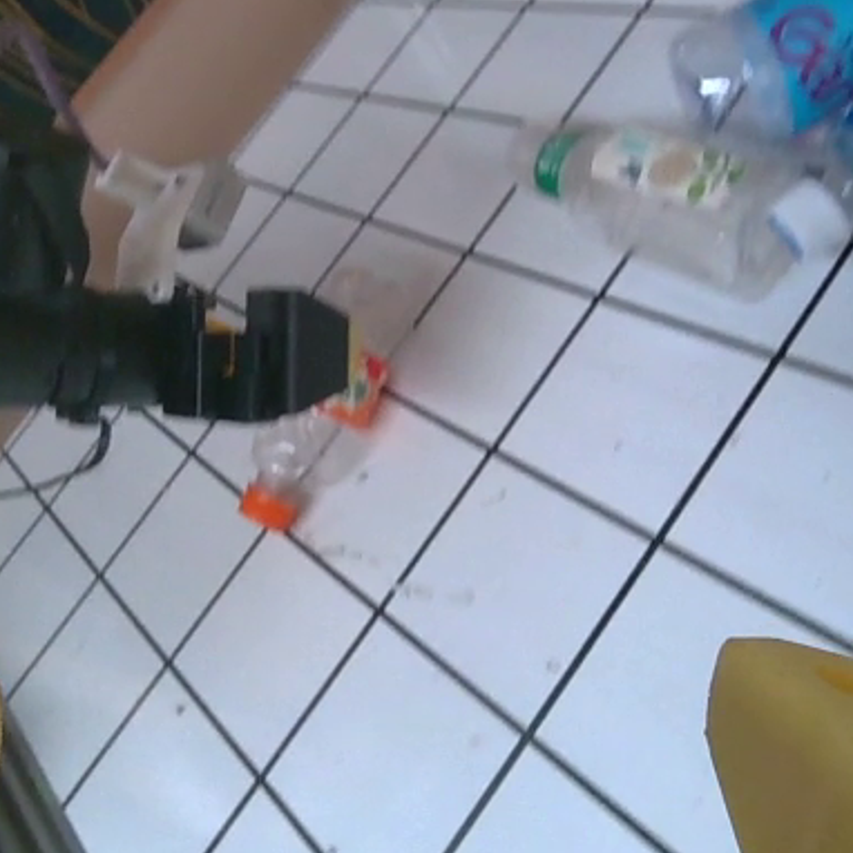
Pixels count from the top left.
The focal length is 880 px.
[request] How wide does the hand have to open to take the bottle at (673, 199) (millimeters)? Roughly is fine. Return JSON.
[reply] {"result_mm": 61}
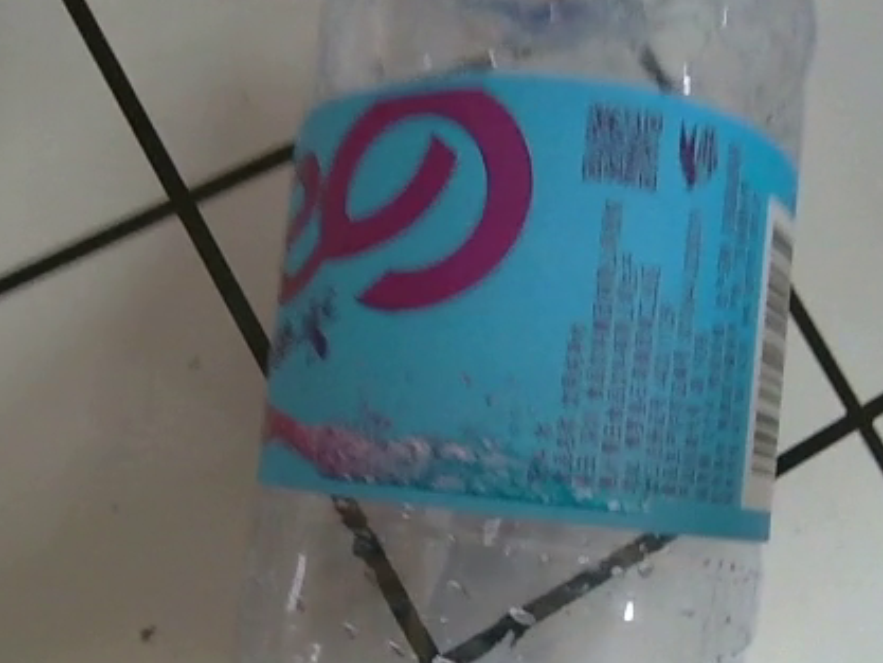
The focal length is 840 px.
[request] How wide does the hand have to open to take the blue label (millimeters)? Roughly is fine. Return JSON.
[reply] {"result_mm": 62}
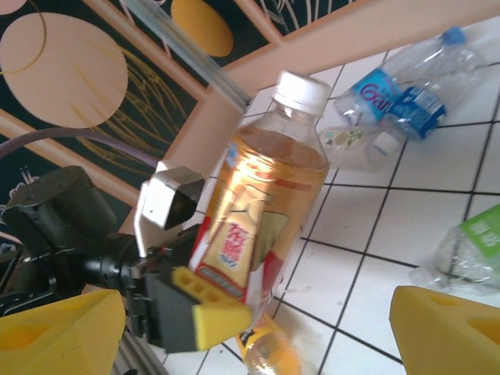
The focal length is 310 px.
[request] How wide does the hand have to open to take the white cap at (301, 93) (millimeters)? Roughly is fine. Return JSON.
[reply] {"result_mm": 20}
